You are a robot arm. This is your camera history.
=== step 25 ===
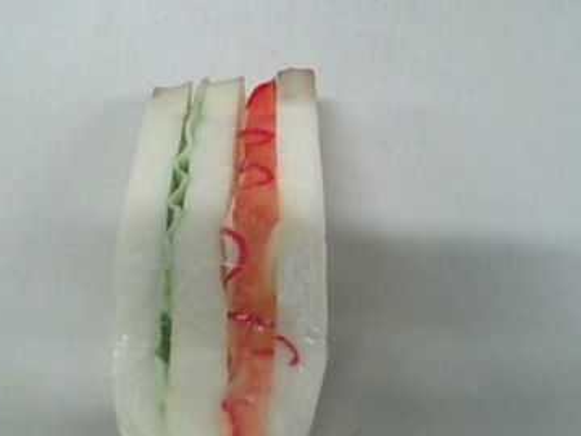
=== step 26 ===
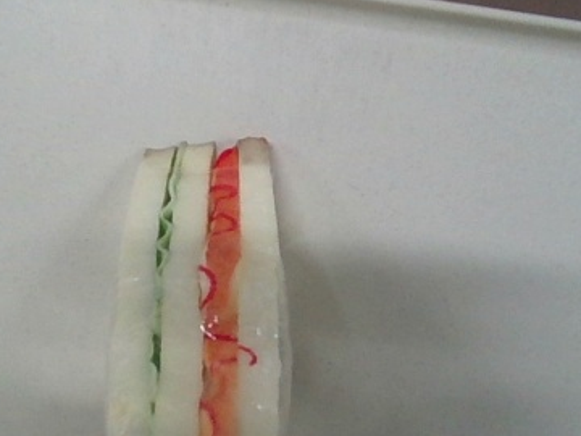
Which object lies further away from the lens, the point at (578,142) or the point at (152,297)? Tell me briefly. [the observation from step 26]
That would be the point at (578,142).
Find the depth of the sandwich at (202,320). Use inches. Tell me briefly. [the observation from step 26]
It's about 7.1 in away.
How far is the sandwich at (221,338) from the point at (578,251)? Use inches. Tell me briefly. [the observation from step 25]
Around 5.8 in, point to point.
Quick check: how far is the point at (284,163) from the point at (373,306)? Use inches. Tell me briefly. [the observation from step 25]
Estimated: 3.3 in.
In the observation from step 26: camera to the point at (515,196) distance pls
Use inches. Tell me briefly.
Estimated at 9.5 in.
